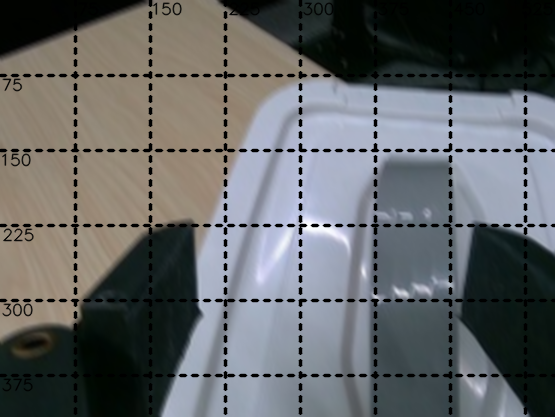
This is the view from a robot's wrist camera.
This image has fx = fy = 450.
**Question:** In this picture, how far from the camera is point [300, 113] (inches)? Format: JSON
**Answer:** {"result_in": 9.1}

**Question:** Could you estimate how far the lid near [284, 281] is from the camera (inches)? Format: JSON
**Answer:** {"result_in": 6.7}

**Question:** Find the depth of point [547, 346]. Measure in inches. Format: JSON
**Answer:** {"result_in": 2.8}

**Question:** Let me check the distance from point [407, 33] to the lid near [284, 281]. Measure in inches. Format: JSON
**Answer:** {"result_in": 65.9}

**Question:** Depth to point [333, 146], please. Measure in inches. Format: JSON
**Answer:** {"result_in": 8.5}

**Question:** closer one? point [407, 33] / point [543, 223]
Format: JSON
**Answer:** {"result": "point [543, 223]"}

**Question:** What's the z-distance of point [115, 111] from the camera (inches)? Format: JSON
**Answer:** {"result_in": 18.0}

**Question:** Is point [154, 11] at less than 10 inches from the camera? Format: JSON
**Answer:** {"result": false}

